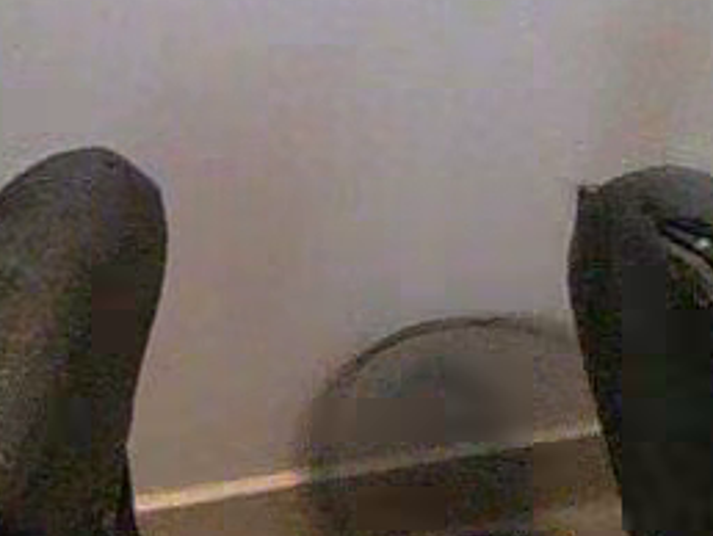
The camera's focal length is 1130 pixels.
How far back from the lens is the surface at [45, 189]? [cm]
9 centimeters

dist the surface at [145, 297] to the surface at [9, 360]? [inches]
1 inch

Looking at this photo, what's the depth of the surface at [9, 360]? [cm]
7 centimeters

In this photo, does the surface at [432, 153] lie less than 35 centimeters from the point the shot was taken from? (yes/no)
no

